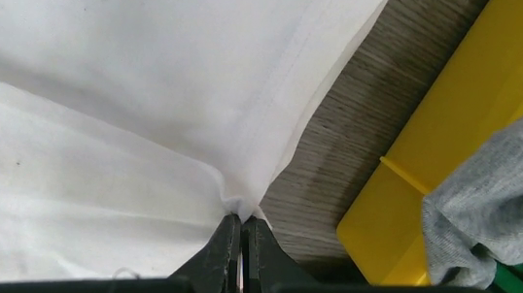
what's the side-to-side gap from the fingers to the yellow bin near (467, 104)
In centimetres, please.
8.6 cm to the right
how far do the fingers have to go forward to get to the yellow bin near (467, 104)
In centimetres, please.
Roughly 3.6 cm
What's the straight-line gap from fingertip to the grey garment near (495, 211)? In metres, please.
Roughly 0.085 m
